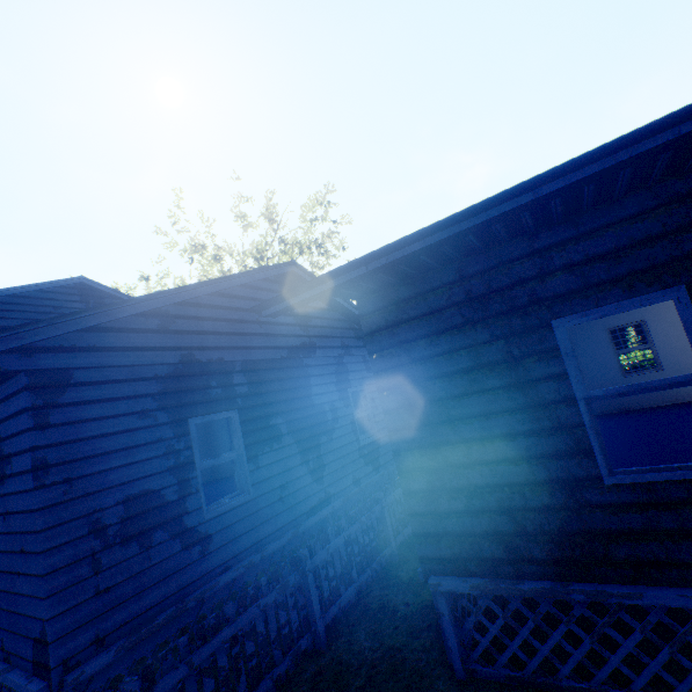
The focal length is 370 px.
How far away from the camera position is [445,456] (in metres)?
4.28

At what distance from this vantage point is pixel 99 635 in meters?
4.41

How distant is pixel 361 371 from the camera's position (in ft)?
36.8

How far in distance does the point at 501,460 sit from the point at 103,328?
218 inches

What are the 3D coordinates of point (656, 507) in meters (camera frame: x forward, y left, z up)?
(3.30, -2.73, -1.41)

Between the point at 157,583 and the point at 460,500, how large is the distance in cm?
422

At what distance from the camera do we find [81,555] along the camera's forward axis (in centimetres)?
447

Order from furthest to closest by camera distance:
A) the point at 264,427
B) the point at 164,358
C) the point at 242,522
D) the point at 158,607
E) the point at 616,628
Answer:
the point at 264,427
the point at 242,522
the point at 164,358
the point at 158,607
the point at 616,628

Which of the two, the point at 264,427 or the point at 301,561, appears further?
the point at 264,427

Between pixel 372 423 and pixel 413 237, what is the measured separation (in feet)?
28.1

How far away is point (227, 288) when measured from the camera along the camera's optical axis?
271 inches

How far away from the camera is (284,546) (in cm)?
715

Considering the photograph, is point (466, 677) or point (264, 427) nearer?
point (466, 677)

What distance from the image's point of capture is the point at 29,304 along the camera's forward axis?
1315cm

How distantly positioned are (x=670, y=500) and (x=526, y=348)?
172 centimetres

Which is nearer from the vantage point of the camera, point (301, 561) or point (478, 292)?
point (478, 292)

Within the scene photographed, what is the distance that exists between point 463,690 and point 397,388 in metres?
3.27

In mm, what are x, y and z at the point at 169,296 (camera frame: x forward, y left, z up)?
(5808, 2777, 790)

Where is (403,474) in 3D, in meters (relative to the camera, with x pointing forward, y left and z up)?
(4.55, -0.70, -1.56)

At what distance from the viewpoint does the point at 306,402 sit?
28.6 feet

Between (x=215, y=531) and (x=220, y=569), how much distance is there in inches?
22.6

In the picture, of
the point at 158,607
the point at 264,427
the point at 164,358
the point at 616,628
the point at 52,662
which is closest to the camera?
the point at 52,662

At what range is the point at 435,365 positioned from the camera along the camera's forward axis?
14.2 ft
